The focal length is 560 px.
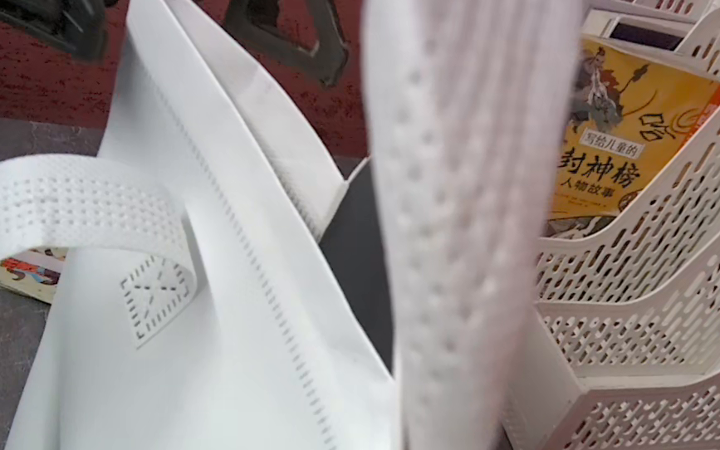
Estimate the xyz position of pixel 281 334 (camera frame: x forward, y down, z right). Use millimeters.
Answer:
(124, 23, -17)

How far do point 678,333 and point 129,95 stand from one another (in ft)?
1.613

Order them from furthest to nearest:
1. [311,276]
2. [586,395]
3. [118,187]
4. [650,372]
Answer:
[650,372] > [586,395] > [118,187] > [311,276]

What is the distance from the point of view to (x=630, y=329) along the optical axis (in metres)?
0.518

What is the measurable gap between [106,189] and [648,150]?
463mm

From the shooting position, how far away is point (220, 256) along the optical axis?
140 mm

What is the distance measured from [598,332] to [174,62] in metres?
0.489

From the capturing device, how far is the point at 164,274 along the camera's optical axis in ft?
0.499

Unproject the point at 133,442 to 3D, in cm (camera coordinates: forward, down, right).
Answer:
(15.0, 5.6, -6.2)

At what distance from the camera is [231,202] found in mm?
140

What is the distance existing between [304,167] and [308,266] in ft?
0.114

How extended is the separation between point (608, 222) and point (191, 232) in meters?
0.464

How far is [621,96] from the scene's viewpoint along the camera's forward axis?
1.512 ft

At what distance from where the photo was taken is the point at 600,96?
0.462 metres

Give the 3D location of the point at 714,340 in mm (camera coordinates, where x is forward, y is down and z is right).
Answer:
(503, 102, 335)

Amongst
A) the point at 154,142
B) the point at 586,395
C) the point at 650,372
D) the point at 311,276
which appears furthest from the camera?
the point at 650,372

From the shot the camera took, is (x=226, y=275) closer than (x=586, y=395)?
Yes

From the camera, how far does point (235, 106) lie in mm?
152

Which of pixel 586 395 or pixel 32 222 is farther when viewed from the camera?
pixel 586 395

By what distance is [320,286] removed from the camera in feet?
0.395

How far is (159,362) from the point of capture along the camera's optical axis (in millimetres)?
151

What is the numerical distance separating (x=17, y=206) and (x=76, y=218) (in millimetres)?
16

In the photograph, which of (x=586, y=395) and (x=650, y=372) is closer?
(x=586, y=395)
